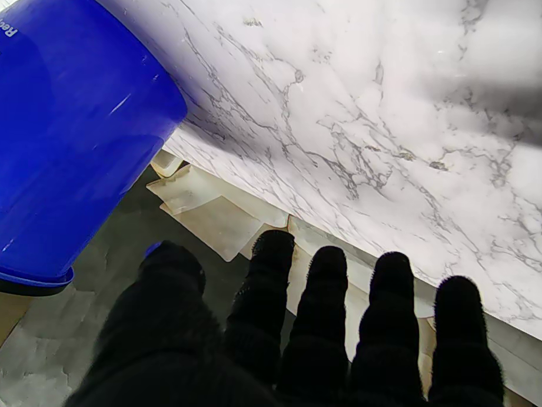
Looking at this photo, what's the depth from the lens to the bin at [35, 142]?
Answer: Roughly 33.3 centimetres from the viewpoint.
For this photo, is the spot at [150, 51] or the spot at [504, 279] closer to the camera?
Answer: The closer one is the spot at [504, 279].
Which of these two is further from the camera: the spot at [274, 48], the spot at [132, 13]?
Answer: the spot at [132, 13]
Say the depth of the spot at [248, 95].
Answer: The camera is 32.2 centimetres from the spot at [248, 95].
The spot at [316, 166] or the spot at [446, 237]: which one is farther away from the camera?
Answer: The more distant is the spot at [316, 166].
